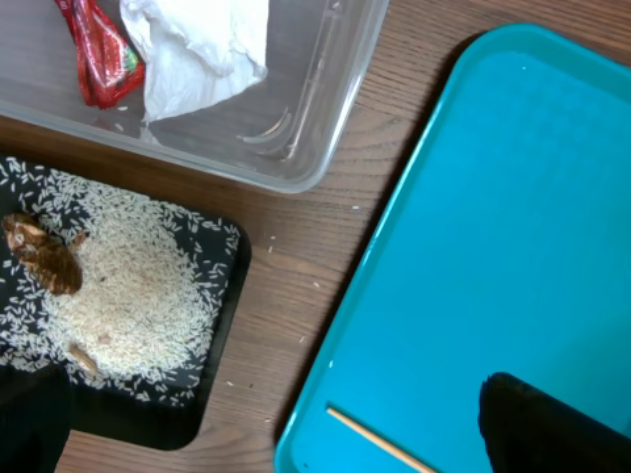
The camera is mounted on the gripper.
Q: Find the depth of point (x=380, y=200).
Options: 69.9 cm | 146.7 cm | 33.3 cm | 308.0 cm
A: 33.3 cm
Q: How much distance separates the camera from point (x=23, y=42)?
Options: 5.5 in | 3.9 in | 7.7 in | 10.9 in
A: 10.9 in
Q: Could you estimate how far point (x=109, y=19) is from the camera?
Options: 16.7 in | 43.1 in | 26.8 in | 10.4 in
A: 10.4 in
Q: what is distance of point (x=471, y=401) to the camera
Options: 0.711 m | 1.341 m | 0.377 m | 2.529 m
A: 0.377 m
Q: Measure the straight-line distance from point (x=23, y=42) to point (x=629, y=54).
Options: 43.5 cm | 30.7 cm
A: 43.5 cm
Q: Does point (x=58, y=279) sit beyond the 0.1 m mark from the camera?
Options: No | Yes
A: Yes
